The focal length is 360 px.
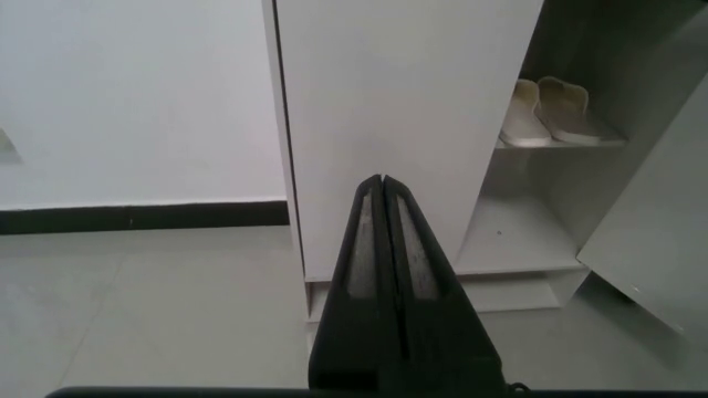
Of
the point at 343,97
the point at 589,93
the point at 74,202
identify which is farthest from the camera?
the point at 74,202

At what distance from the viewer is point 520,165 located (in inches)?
28.43

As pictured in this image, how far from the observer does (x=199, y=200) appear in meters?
0.729

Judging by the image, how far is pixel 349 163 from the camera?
1.285 ft

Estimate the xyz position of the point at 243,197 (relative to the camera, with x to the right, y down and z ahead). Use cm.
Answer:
(-22.0, -1.2, 73.2)

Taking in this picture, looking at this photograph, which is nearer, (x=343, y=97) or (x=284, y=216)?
(x=343, y=97)

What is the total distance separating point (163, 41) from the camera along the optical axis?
1.734 ft

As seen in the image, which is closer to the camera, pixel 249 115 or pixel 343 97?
pixel 343 97

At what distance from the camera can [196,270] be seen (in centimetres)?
69.8

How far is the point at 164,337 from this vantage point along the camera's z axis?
0.603 meters

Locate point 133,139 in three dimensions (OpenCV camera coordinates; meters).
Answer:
(-0.384, -0.111, 0.631)

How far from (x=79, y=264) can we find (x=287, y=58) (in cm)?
66.6

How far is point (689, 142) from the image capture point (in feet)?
1.304

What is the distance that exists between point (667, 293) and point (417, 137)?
414 mm

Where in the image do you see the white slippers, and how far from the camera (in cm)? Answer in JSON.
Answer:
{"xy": [549, 111], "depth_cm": 51.1}

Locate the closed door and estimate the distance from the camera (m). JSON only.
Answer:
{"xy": [386, 90], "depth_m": 0.340}

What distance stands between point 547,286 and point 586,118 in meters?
0.323

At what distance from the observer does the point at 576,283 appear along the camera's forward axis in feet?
1.975

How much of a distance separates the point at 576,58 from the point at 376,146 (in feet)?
1.412
